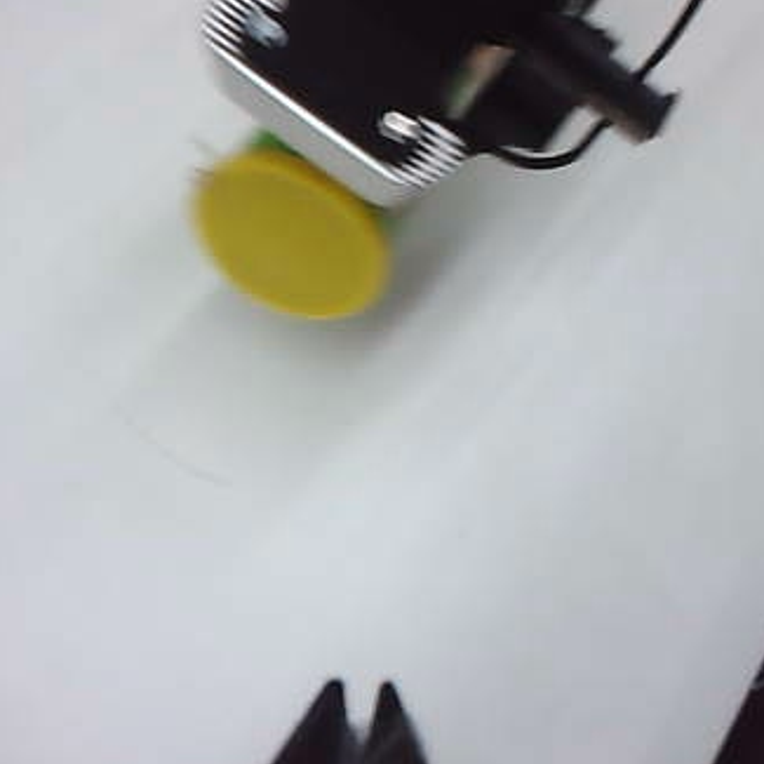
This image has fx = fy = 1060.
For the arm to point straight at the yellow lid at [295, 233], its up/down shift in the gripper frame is 6.6 centimetres down.
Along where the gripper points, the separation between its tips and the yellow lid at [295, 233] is 23.8 centimetres.
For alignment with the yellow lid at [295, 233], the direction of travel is left.
